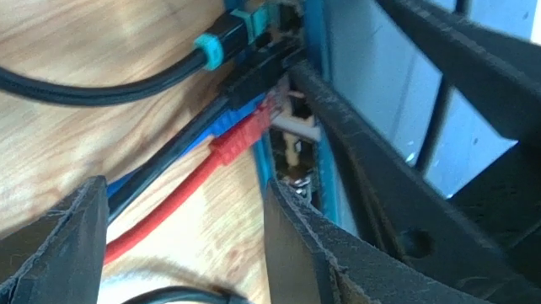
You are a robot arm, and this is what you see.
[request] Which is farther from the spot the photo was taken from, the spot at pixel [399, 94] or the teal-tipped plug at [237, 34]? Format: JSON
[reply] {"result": "spot at pixel [399, 94]"}
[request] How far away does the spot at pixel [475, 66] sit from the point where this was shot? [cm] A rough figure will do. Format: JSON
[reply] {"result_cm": 19}
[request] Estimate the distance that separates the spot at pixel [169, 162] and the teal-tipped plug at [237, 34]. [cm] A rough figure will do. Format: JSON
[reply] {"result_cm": 5}
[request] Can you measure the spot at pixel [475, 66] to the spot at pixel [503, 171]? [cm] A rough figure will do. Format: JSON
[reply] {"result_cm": 4}
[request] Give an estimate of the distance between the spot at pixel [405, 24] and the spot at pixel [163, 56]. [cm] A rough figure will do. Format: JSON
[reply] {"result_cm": 9}
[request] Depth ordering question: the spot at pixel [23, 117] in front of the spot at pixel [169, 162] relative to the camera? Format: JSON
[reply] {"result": true}
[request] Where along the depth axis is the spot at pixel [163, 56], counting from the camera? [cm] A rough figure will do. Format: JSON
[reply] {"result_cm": 19}
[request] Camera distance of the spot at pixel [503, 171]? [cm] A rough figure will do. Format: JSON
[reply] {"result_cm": 21}
